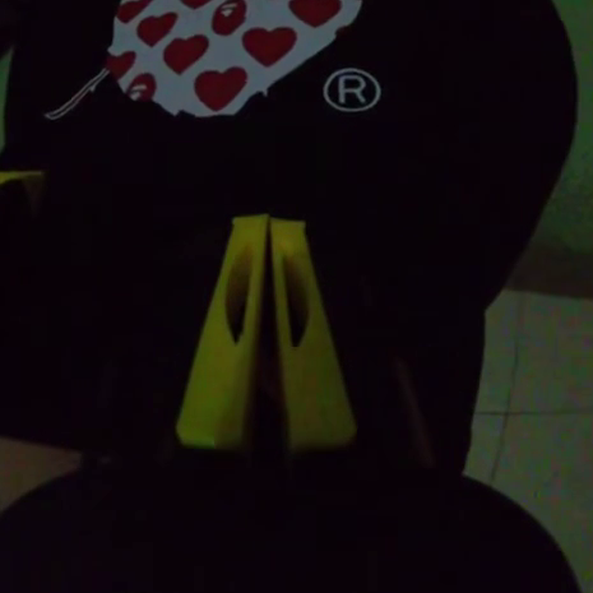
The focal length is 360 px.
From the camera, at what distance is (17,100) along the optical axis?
0.33 meters

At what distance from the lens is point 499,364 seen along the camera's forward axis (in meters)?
0.90

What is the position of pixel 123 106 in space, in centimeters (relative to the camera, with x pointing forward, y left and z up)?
(30.3, 17.9, 18.9)

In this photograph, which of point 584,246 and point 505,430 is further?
point 505,430

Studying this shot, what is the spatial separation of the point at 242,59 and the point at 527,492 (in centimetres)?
126.8

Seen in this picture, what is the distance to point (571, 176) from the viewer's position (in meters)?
0.27

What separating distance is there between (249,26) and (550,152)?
12.39 inches

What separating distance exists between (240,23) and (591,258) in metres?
0.45

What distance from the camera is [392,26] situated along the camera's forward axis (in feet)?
0.88

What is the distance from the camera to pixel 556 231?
11.97 inches

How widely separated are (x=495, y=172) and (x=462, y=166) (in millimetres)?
31

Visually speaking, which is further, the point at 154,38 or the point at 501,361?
the point at 501,361

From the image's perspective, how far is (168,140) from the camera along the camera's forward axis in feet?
0.97

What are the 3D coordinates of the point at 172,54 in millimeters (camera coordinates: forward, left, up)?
(297, 128, 245)

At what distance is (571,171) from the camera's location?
0.27 metres

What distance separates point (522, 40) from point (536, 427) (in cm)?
101.7

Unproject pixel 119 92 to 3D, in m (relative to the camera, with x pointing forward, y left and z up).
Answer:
(0.304, 0.187, 0.208)

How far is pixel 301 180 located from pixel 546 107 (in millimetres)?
240

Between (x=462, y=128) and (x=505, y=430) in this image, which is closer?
(x=462, y=128)

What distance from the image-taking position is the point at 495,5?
0.813ft

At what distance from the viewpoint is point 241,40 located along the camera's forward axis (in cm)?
28.8
